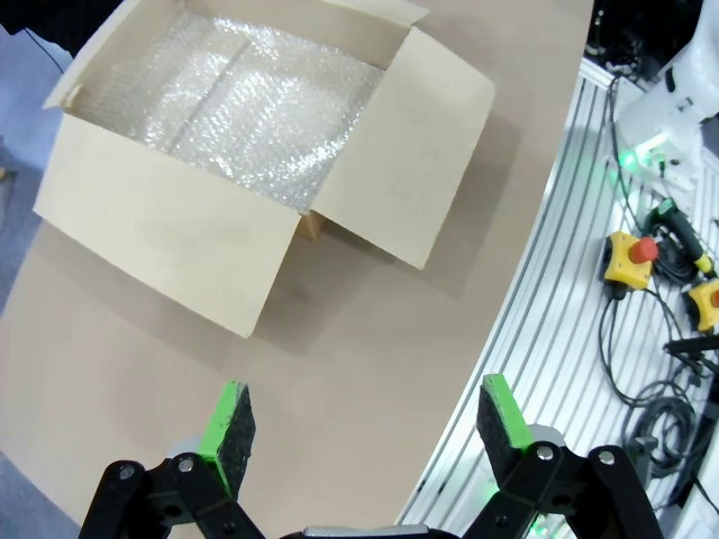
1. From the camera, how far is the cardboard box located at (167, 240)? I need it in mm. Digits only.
366
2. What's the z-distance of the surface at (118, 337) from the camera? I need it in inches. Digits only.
16.7
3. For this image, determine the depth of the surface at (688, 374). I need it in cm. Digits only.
62.0
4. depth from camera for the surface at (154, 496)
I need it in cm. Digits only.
9.2
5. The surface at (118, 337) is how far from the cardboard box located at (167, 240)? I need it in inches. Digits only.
6.3
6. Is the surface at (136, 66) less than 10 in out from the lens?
No.
